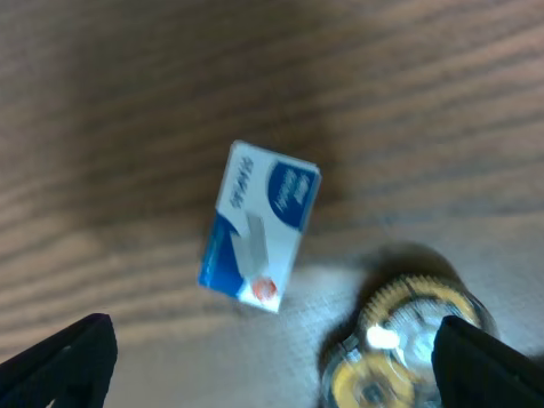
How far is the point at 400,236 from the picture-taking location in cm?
13.9

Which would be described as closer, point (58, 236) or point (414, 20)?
point (414, 20)

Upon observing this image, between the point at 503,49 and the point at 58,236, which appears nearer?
the point at 503,49

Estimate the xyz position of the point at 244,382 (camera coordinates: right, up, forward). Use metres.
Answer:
(-0.012, -0.073, 0.152)

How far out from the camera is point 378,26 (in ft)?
0.425

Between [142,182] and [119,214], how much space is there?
16mm

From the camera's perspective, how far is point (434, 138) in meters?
0.134

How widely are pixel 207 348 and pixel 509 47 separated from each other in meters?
0.159

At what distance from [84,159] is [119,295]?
0.184ft

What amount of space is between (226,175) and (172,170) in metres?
0.027

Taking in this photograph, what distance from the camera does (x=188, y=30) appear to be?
0.441 feet

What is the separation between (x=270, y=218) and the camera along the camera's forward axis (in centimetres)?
12.7

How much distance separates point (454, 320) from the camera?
0.292 feet

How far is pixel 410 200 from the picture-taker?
0.450 ft

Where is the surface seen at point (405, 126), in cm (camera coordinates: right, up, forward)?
(4.8, 2.8, 13.4)

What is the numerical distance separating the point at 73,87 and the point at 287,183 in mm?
90

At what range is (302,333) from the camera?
0.148 meters

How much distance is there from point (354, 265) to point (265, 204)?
1.74 inches

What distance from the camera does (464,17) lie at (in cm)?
12.7

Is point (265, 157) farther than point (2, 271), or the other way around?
point (2, 271)

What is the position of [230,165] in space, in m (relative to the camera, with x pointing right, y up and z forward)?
(-0.014, 0.013, 0.127)
